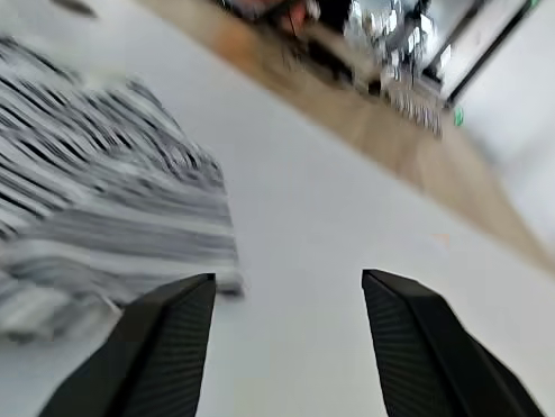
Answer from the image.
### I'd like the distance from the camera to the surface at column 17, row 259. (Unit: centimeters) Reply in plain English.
From the viewpoint of this photo, the surface at column 17, row 259 is 13 centimeters away.

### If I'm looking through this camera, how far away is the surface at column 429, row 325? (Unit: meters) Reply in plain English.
The distance between the lens and the surface at column 429, row 325 is 0.06 meters.

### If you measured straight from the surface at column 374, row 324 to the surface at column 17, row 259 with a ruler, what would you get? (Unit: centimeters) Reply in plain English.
distance from the surface at column 374, row 324 to the surface at column 17, row 259 is roughly 13 centimeters

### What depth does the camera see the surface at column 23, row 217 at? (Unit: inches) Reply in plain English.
The camera is separated from the surface at column 23, row 217 by 6 inches.

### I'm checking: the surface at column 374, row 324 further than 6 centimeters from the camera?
yes

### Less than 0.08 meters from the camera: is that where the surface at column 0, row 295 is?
no

